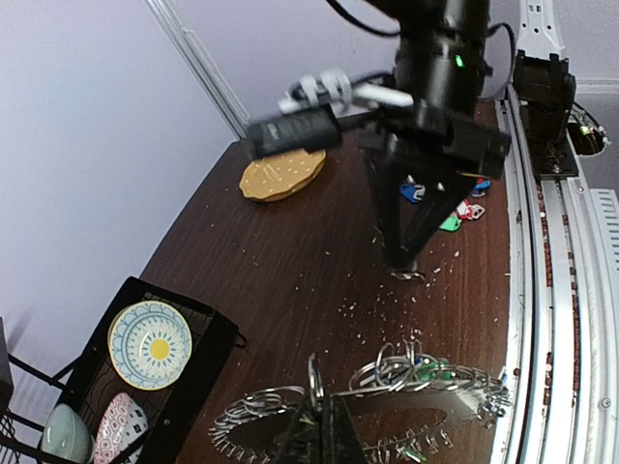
Vertical direction in the photo, the black dish rack located at x=172, y=408 to the pale blue plate located at x=149, y=333: up.
The gripper is, relative to the pale blue plate located at x=149, y=333 in this image, on the right.
Horizontal side of the black dish rack located at x=172, y=408 where the fingertips appear: right
